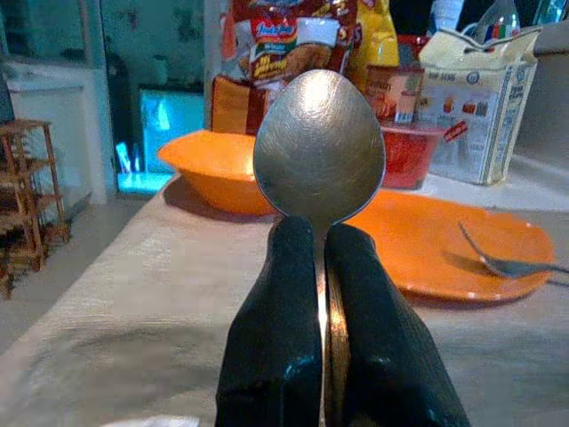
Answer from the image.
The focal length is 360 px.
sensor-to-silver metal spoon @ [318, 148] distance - 124 millimeters
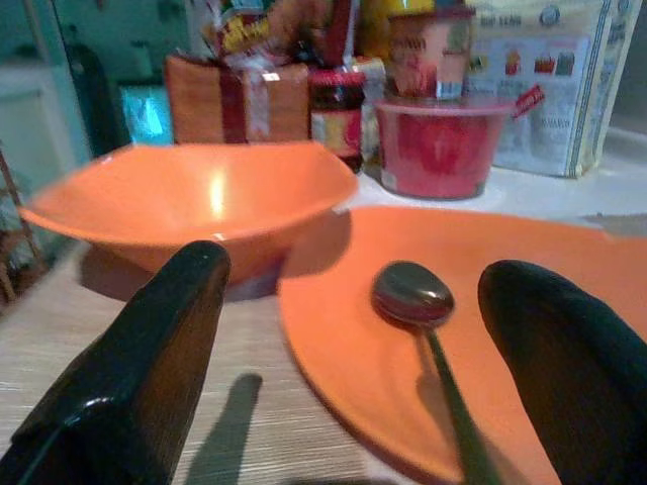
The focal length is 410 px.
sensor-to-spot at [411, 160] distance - 375 millimeters
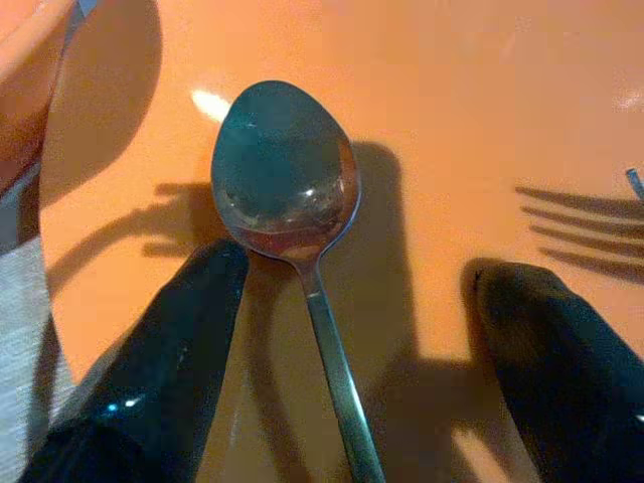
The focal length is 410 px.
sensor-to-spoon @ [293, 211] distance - 106 millimeters
